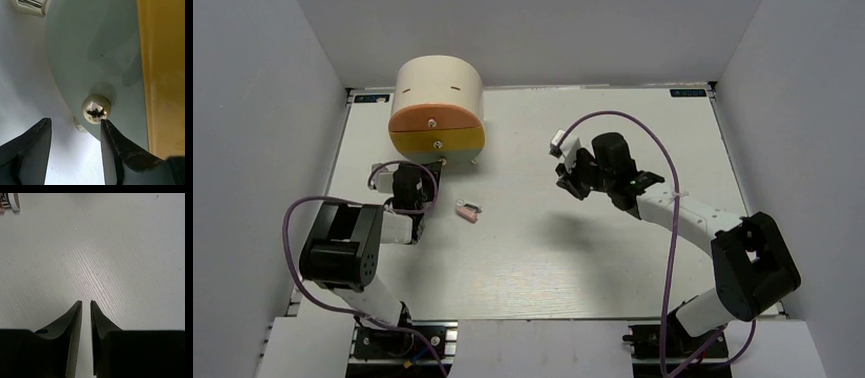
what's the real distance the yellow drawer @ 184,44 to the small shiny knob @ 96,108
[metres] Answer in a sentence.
Measured in 3D, the distance from the yellow drawer @ 184,44 to the small shiny knob @ 96,108 is 0.078 m.

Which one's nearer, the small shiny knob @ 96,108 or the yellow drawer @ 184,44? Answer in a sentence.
Weighing the small shiny knob @ 96,108 against the yellow drawer @ 184,44 for camera distance, the nearer is the yellow drawer.

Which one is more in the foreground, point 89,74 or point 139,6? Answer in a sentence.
Weighing point 89,74 against point 139,6 for camera distance, the nearer is point 139,6.

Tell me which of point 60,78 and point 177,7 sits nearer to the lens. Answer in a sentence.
Measured from the camera, the closer of point 60,78 and point 177,7 is point 177,7.

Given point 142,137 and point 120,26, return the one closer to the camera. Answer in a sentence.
Of the two, point 142,137 and point 120,26, the one nearest the camera is point 120,26.

